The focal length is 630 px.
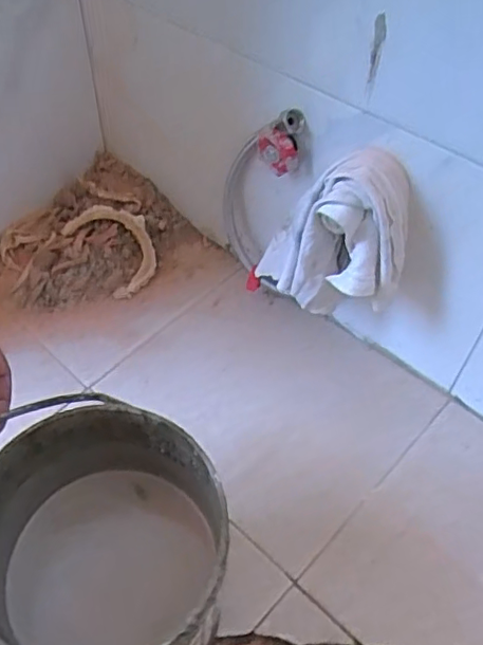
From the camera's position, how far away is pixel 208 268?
82.2 cm

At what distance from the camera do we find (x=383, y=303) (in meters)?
0.616

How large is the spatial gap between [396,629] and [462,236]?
1.178ft

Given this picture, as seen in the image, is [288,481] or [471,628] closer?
[471,628]

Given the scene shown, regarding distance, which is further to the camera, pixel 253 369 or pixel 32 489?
pixel 253 369

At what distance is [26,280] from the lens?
2.581ft

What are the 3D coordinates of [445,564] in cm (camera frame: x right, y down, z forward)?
(19.3, 22.9, 60.0)

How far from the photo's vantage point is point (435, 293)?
64.2 cm

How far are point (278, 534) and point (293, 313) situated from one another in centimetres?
27.4

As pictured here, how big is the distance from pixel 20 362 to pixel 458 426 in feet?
1.633

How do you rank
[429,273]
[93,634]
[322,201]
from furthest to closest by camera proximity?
[429,273], [322,201], [93,634]

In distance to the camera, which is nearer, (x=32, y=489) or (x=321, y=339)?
(x=32, y=489)

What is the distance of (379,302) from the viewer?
613 mm

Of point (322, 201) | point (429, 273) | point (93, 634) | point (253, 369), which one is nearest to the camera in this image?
point (93, 634)

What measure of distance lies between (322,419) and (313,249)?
0.660 ft

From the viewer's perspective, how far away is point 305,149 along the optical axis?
63.9cm

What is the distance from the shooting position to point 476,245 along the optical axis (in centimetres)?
56.7

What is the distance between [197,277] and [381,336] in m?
0.244

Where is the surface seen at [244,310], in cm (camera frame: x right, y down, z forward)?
(0.4, -1.5, 77.8)

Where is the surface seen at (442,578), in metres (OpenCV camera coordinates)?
(0.188, 0.240, 0.593)

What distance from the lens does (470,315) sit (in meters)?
0.626

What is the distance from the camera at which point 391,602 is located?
58.2 centimetres

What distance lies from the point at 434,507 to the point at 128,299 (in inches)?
16.67
